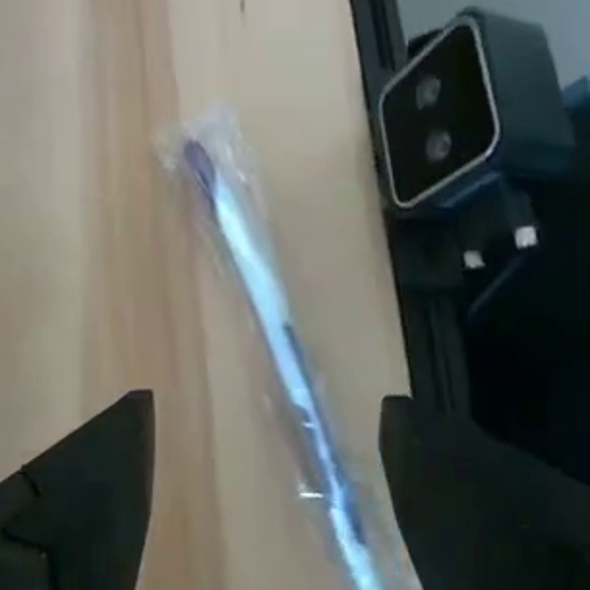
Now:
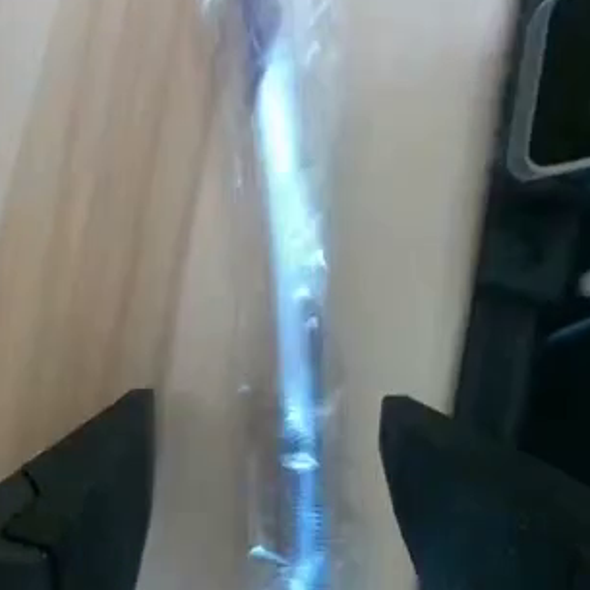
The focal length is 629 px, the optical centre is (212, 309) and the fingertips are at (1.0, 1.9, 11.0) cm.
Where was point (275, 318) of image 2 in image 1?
[267, 340]
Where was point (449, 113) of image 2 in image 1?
[343, 184]
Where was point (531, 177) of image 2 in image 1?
[402, 209]
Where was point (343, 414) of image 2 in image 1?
[330, 389]
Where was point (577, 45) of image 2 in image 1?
[403, 122]
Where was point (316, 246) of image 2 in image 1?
[277, 289]
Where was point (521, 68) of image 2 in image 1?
[377, 144]
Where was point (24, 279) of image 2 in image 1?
[105, 355]
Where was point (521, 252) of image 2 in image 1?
[420, 260]
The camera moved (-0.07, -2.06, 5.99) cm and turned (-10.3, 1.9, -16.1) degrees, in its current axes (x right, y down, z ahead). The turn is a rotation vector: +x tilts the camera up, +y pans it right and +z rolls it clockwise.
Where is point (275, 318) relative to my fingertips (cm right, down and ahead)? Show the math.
Match in image 1: (267, 340)
Lens distortion: small
Without the rotation = (267, 340) rotated by (10.3, -1.9, 16.1) degrees = (252, 239)
Disparity in y = 239 - 318 = -79 px
Pixels from centre = 239 - 309 = -70 px
Depth = (focal length * move down - pixels from centre * move ahead) / disparity = (629 * (-2.06) - (-70) * 5.99) / (-79) = (-1295.74 - (-419.3)) / (-79) = -876.44 / (-79) = 11.1 cm
Right of the camera = (x - centre x) * depth / focal length = (275 - 212) * 11.1 / 629 = 1.1 cm
Down from the camera = (y - centre y) * depth / focal length = (318 - 309) * 11.1 / 629 = 0.2 cm
From the fingertips = (right, down, depth) - fingertips = (1.1, 0.2, 11.1) - (1.0, 1.9, 11.0) = (0.1, -1.7, 0.1) cm
Would the fingertips close on that exact spot? maybe
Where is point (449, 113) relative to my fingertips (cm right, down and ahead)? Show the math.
Match in image 1: (343, 184)
Lens distortion: small
Without the rotation = (343, 184) rotated by (10.3, -1.9, 16.1) degrees = (374, 105)
Disparity in x = 374 - 449 = -75 px
Pixels from centre = 374 - 212 = 162 px
Depth = (focal length * move right - pixels from centre * move ahead) / disparity = (629 * (-0.07) - 162 * 5.99) / (-75) = (-44.03 - 970.38) / (-75) = -1014.41 / (-75) = 13.5 cm
Right of the camera = (x - centre x) * depth / focal length = (449 - 212) * 13.5 / 629 = 5.1 cm
Down from the camera = (y - centre y) * depth / focal length = (113 - 309) * 13.5 / 629 = -4.2 cm
From the fingertips = (right, down, depth) - fingertips = (5.1, -4.2, 13.5) - (1.0, 1.9, 11.0) = (4.1, -6.1, 2.5) cm
Would the fingertips close on that exact spot? no
